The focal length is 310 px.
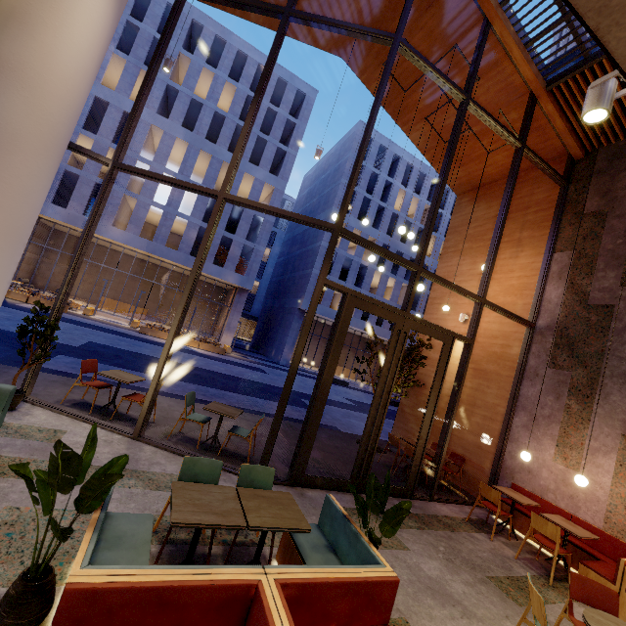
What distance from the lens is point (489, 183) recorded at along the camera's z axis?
35.7 ft

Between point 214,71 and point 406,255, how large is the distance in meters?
25.7

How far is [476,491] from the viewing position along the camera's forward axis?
7.99 meters

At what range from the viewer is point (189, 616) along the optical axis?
1956mm

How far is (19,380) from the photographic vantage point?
251 inches

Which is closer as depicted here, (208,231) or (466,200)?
(208,231)

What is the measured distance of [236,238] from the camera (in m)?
28.4

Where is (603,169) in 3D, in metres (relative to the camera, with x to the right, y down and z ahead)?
(7.20, -3.55, 7.75)

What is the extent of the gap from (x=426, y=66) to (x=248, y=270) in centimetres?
2409

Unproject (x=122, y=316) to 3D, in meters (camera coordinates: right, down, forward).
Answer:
(-17.08, 0.31, 28.09)

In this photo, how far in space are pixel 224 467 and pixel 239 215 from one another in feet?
95.1

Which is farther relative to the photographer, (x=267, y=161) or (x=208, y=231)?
(x=267, y=161)

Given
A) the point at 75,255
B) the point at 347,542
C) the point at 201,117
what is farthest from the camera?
the point at 201,117

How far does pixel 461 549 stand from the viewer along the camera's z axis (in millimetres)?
5133

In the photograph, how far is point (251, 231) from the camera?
3400 centimetres

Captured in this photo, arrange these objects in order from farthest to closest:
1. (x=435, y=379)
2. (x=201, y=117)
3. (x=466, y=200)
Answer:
(x=201, y=117), (x=466, y=200), (x=435, y=379)

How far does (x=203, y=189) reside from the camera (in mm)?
5824

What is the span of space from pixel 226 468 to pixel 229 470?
0.07 m

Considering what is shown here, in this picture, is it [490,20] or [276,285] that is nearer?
[490,20]

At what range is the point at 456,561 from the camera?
4.71m

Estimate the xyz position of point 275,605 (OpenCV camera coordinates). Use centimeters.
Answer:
(-24, 187, 200)

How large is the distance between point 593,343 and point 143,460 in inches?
357

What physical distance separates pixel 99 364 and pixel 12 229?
7812 millimetres
